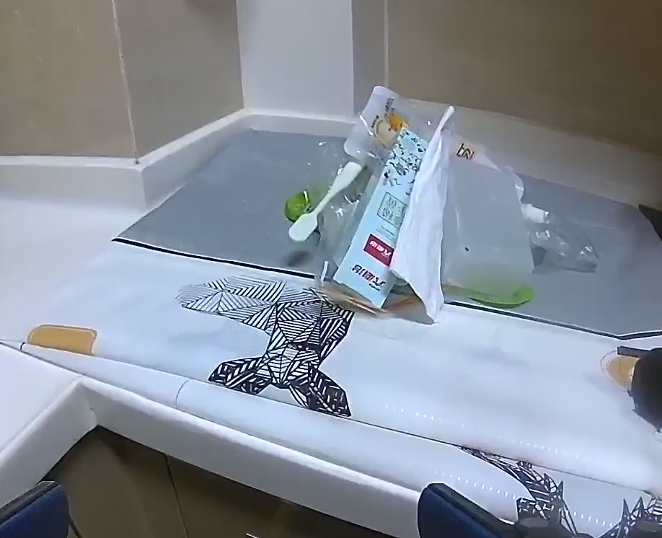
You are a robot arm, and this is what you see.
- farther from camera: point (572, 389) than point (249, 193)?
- No.
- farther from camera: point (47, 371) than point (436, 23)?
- No.
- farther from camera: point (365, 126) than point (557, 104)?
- No.
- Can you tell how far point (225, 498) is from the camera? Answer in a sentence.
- Point (225, 498) lies at roughly 0.343 m from the camera.
